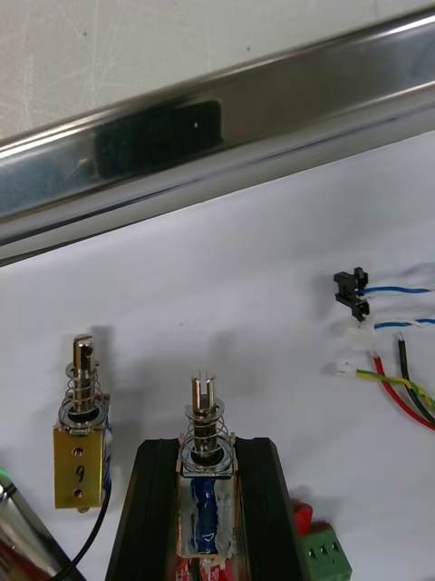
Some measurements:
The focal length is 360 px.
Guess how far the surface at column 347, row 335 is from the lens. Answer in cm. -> Estimated at 11.3 cm.
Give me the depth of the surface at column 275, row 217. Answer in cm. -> Estimated at 9.7 cm.
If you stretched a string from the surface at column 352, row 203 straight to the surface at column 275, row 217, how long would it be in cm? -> That's roughly 2.2 cm.
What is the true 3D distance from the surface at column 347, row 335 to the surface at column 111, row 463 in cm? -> Just about 8.9 cm.
